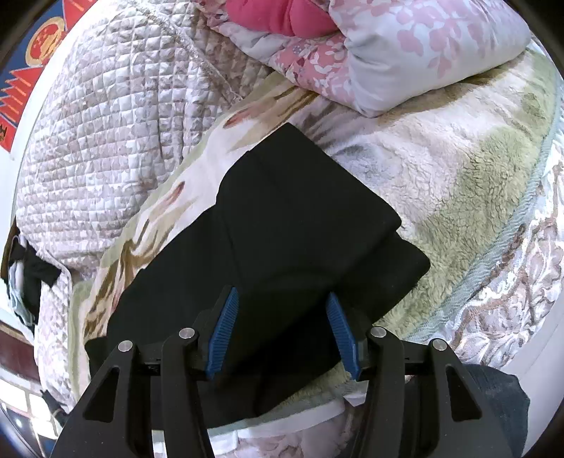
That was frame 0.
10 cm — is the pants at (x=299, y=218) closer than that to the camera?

nope

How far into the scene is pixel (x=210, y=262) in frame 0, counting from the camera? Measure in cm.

18.3

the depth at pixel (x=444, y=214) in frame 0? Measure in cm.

10.8

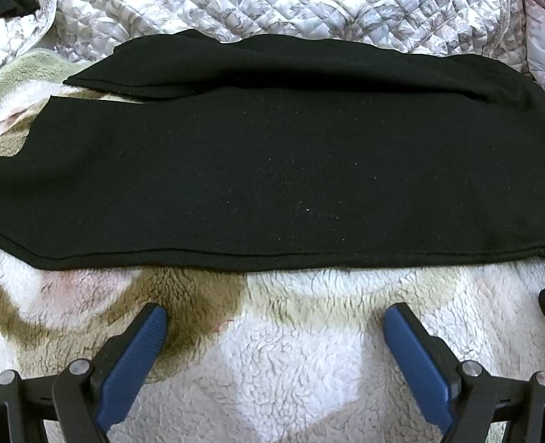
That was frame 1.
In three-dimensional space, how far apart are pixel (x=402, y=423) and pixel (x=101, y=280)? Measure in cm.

14.4

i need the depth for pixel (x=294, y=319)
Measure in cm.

11.0

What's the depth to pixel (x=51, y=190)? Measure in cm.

15.3

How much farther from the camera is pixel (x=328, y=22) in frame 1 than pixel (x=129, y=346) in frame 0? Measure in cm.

27.7

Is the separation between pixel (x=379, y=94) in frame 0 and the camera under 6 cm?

nope

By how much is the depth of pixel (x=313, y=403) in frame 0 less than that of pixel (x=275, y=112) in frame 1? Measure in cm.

7.6

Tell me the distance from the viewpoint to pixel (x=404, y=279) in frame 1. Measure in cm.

11.7

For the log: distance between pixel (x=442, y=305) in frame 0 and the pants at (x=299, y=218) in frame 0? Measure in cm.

11.0

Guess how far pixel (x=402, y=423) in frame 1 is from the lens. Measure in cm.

7.9

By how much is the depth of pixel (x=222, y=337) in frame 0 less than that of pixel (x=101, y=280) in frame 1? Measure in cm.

4.0

